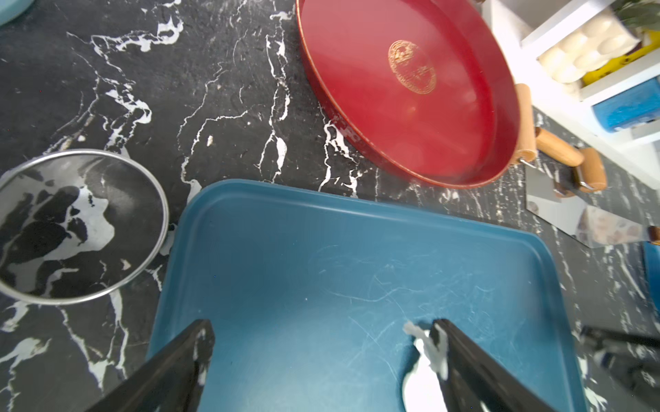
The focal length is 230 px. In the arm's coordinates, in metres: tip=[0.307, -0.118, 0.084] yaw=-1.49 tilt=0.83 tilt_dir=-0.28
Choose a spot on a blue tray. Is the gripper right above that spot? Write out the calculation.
Blue tray: pixel (308, 272)
Spot straight below the gripper: (284, 308)
Offset right in the picture ~ 0.016 m
Offset up in the picture ~ 0.023 m
Picture right, in the arm's axes = (cos(yaw), sin(yaw)) = (cos(-1.49), sin(-1.49)) = (0.081, -0.997)
Picture up, in the arm's axes = (-sin(yaw), cos(yaw)) = (0.997, 0.081)
Move = offset right * picture right + offset up * picture up = 0.016 * (0.081, -0.997) + 0.023 * (0.997, 0.081) = (0.024, -0.014) m
Goal = tip + move = (0.307, -0.118) + (0.024, -0.014) = (0.331, -0.132) m
Length of the move = sqrt(0.024**2 + (-0.014)**2) = 0.028 m
Lined up (within 0.02 m)? 0.028 >= 0.02, so no
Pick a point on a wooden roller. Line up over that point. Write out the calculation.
Wooden roller: pixel (526, 148)
Spot straight below the gripper: (284, 308)
Offset right in the picture ~ 0.280 m
Offset up in the picture ~ 0.158 m
Picture right, in the arm's axes = (cos(yaw), sin(yaw)) = (cos(-1.49), sin(-1.49)) = (0.081, -0.997)
Picture up, in the arm's axes = (-sin(yaw), cos(yaw)) = (0.997, 0.081)
Move = offset right * picture right + offset up * picture up = 0.280 * (0.081, -0.997) + 0.158 * (0.997, 0.081) = (0.180, -0.266) m
Goal = tip + move = (0.307, -0.118) + (0.180, -0.266) = (0.487, -0.384) m
Length of the move = sqrt(0.180**2 + (-0.266)**2) = 0.321 m
Lined up before the move (within 0.02 m)? 0.321 >= 0.02, so no
